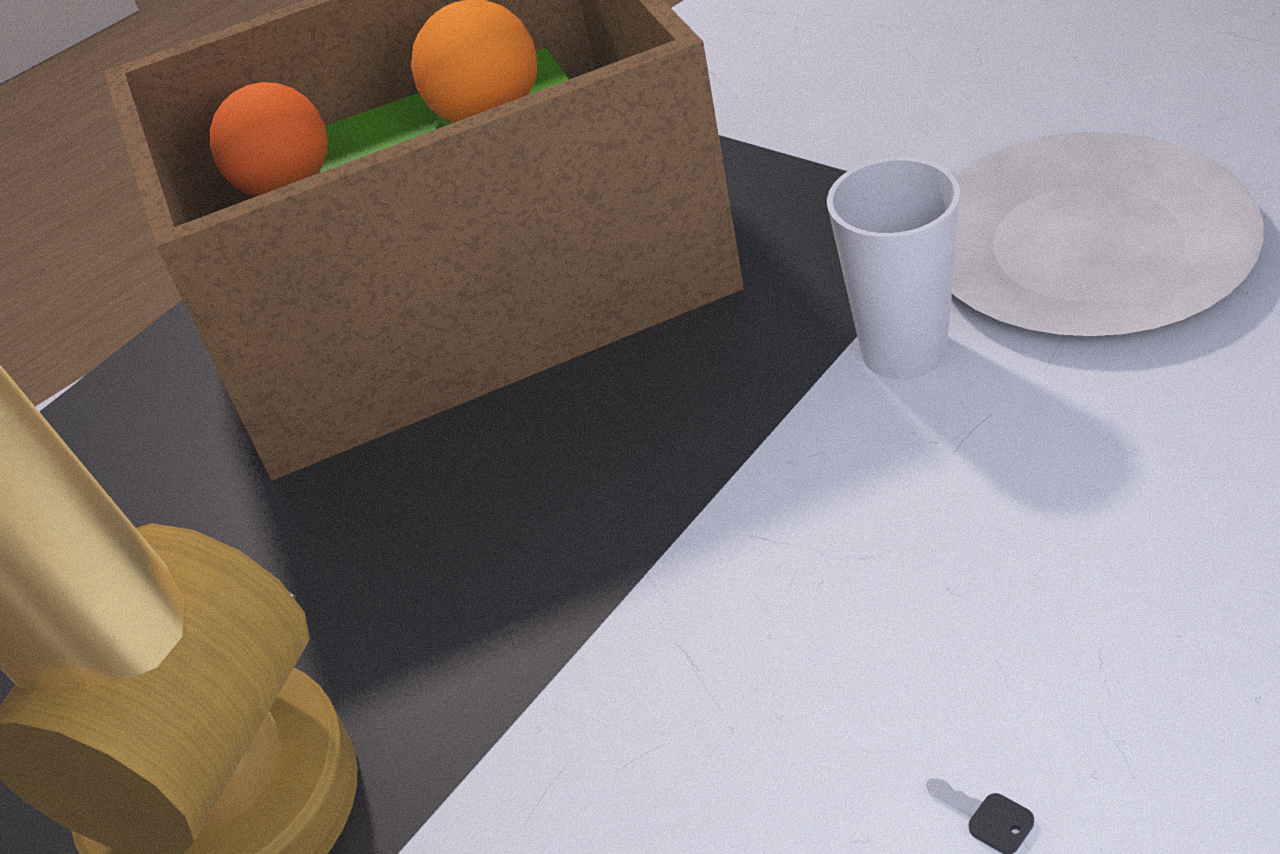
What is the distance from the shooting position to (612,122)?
0.821m

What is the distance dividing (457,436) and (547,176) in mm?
159

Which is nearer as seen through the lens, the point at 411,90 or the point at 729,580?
the point at 729,580

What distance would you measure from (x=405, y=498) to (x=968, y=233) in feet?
1.196

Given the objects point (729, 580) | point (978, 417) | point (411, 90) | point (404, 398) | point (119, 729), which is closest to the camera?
point (119, 729)

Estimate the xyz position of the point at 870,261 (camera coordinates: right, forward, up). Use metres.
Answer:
(0.118, 0.787, 0.085)

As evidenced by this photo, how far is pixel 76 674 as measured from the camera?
60.0cm

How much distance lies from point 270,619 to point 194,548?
4.4 cm

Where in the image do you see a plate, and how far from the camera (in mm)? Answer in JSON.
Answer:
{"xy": [1101, 233], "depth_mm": 902}

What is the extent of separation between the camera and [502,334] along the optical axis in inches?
34.63

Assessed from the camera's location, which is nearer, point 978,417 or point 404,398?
point 978,417

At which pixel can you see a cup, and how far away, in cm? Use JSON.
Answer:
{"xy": [898, 264], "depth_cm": 78.3}

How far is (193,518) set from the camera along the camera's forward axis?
0.869m

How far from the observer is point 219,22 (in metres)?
2.785

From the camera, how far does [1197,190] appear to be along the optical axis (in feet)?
2.965

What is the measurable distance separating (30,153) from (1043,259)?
211.7 cm

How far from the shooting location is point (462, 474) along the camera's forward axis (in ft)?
2.810

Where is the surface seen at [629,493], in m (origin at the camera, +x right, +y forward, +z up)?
(-0.006, 0.824, -0.036)

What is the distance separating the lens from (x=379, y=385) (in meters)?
0.868
